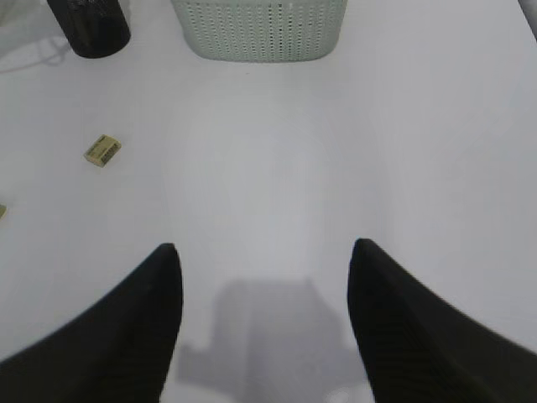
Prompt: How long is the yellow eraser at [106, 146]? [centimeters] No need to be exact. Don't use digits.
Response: Three centimetres

